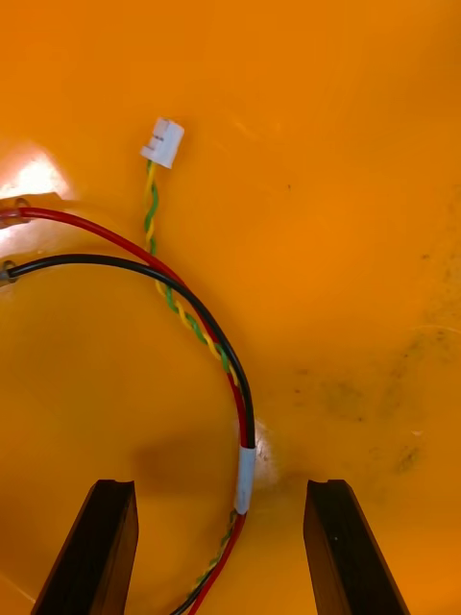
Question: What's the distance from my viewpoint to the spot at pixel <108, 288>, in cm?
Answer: approximately 9 centimetres

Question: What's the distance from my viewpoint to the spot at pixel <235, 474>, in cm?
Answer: approximately 11 centimetres

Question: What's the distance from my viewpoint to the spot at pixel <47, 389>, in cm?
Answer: approximately 10 centimetres

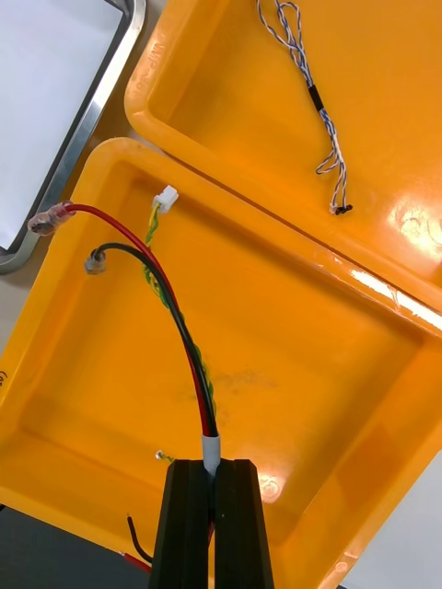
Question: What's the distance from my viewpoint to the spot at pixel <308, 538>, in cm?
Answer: approximately 35 centimetres

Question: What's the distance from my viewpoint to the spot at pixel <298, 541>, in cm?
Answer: approximately 36 centimetres

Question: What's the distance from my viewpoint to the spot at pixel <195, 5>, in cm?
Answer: approximately 22 centimetres

